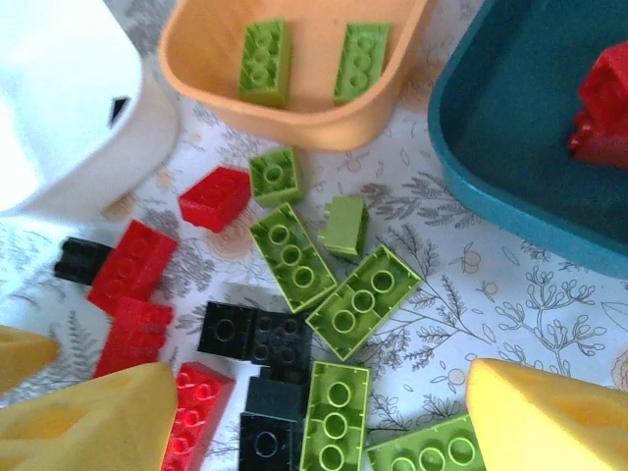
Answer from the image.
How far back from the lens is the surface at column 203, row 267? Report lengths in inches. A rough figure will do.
11 inches

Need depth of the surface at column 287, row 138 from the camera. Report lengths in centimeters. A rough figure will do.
25 centimeters

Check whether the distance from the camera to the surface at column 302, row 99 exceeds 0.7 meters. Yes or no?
No

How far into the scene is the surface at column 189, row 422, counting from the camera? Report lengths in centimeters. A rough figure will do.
22 centimeters

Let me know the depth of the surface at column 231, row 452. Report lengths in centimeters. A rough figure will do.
23 centimeters

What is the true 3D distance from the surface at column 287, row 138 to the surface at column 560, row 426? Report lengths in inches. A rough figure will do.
9 inches

